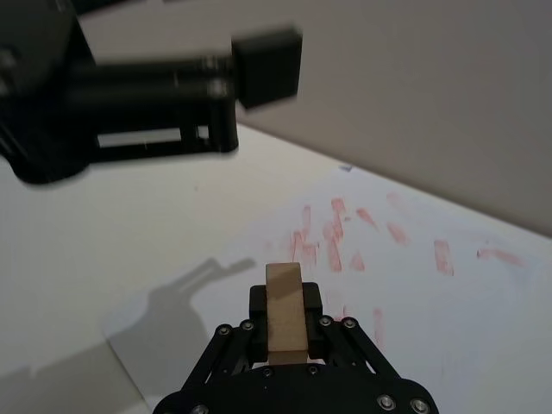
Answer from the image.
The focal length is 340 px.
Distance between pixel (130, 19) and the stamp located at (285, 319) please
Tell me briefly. The vector from pixel (130, 19) to the stamp located at (285, 319) has a length of 54.1 cm.
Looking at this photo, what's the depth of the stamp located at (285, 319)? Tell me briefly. Measured from the camera, the stamp located at (285, 319) is 15.0 cm away.
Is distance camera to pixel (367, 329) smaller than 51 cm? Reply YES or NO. YES
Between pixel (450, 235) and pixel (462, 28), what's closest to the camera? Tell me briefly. Of pixel (450, 235) and pixel (462, 28), the shallower in depth is pixel (462, 28).
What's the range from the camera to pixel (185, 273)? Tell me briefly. The camera is separated from pixel (185, 273) by 27.6 cm.
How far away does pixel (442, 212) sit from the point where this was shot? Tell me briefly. Along the camera's viewing axis, pixel (442, 212) is 32.9 cm out.
